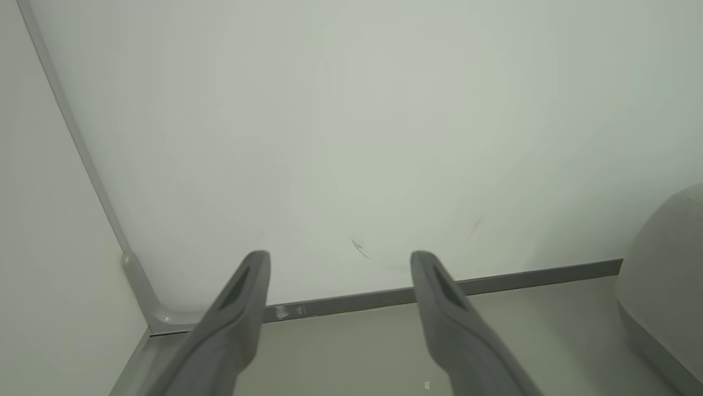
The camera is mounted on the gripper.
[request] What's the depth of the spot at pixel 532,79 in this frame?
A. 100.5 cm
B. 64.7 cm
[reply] B.
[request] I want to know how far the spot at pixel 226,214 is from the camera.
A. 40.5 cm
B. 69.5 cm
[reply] B.
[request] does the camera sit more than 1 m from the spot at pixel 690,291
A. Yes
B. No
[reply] B.
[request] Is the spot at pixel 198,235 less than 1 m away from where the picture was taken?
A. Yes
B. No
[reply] A.
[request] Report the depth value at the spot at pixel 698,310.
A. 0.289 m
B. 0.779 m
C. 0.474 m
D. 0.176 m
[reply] C.
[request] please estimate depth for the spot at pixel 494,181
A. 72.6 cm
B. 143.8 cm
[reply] A.
